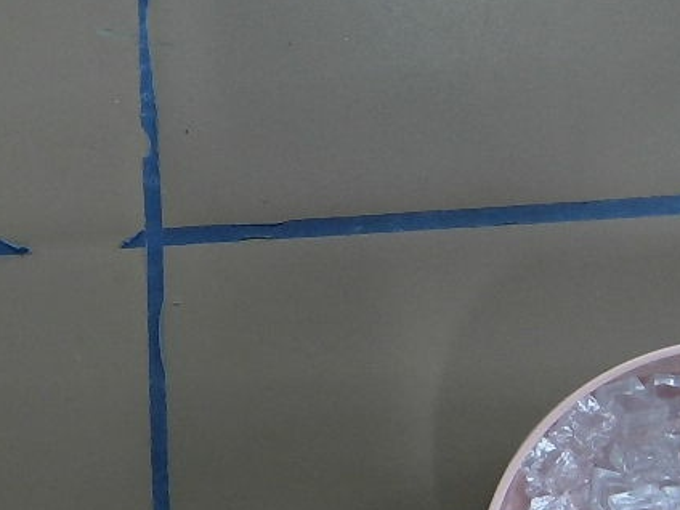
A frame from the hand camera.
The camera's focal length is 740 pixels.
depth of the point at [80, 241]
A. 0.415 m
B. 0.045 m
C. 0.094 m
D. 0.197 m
A. 0.415 m

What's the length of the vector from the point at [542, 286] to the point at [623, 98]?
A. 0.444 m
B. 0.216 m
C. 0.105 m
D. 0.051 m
C. 0.105 m

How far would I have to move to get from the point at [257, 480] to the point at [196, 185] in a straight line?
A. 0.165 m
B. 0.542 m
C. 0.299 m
A. 0.165 m

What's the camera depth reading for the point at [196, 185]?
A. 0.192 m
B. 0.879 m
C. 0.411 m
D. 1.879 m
C. 0.411 m

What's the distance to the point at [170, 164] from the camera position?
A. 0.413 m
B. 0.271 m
A. 0.413 m

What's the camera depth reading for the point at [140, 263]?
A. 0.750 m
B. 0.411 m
B. 0.411 m

